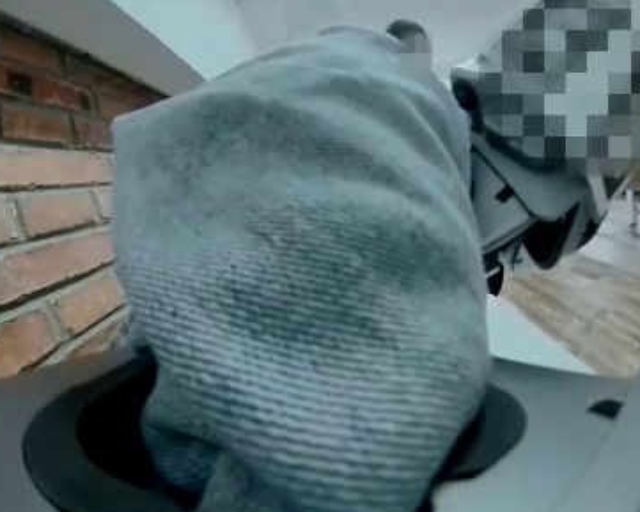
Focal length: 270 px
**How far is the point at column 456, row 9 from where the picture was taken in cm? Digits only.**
242.6

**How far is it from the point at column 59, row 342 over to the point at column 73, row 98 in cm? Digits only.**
33.1

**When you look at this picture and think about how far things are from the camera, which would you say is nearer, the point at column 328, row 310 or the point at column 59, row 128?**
point at column 328, row 310

